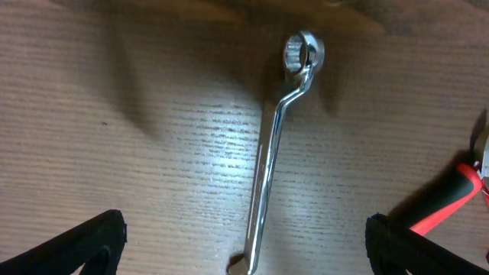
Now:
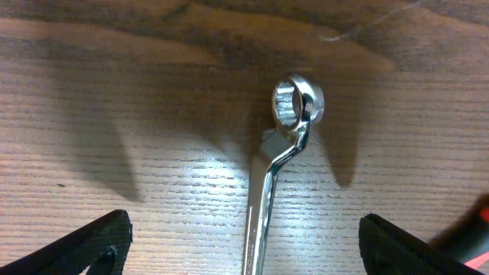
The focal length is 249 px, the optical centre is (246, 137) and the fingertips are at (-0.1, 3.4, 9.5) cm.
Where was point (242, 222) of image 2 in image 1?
[252, 166]
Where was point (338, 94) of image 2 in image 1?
[337, 52]
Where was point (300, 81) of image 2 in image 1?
[307, 34]
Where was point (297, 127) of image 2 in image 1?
[301, 72]
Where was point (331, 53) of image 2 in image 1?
[332, 17]
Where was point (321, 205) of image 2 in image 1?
[319, 153]
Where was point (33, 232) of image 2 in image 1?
[77, 165]
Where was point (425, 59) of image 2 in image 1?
[410, 25]
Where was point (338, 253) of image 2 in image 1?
[333, 201]
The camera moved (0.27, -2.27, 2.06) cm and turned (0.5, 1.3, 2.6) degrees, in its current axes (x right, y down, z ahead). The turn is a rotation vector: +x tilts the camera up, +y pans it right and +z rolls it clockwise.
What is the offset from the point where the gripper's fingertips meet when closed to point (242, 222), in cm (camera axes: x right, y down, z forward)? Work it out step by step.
Match in image 1: (252, 166)
Lens distortion: small
With the camera's turn undone = (252, 166) rotated by (-0.5, -1.3, -2.6) degrees = (248, 168)
Shift in y = 168 - 222 = -54 px
Pixels from centre = 168 - 137 = 31 px
Depth = (focal length * move down - pixels from centre * move ahead) / shift = (249 * (-2.27) - 31 * 2.06) / (-54) = (-565.23 - 63.86) / (-54) = -629.09 / (-54) = 11.6 cm
Right of the camera = (x - centre x) * depth / focal length = (242 - 246) * 11.6 / 249 = -0.2 cm
Down from the camera = (y - centre y) * depth / focal length = (222 - 137) * 11.6 / 249 = 4.0 cm
From the fingertips = (right, down, depth) - fingertips = (-0.2, 4.0, 11.6) - (-0.1, 3.4, 9.5) = (-0.1, 0.6, 2.1) cm
Between the fingers? no
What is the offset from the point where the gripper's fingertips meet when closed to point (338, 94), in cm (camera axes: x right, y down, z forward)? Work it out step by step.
Match in image 1: (337, 52)
Lens distortion: small
With the camera's turn undone = (337, 52) rotated by (-0.5, -1.3, -2.6) degrees = (327, 51)
Shift in y = 51 - 94 = -43 px
Pixels from centre = 51 - 137 = -86 px
Depth = (focal length * move down - pixels from centre * move ahead) / shift = (249 * (-2.27) - (-86) * 2.06) / (-43) = (-565.23 - (-177.16)) / (-43) = -388.07 / (-43) = 9.0 cm
Right of the camera = (x - centre x) * depth / focal length = (338 - 246) * 9.0 / 249 = 3.3 cm
Down from the camera = (y - centre y) * depth / focal length = (94 - 137) * 9.0 / 249 = -1.6 cm
From the fingertips = (right, down, depth) - fingertips = (3.3, -1.6, 9.0) - (-0.1, 3.4, 9.5) = (3.4, -5.0, -0.5) cm
Between the fingers? no
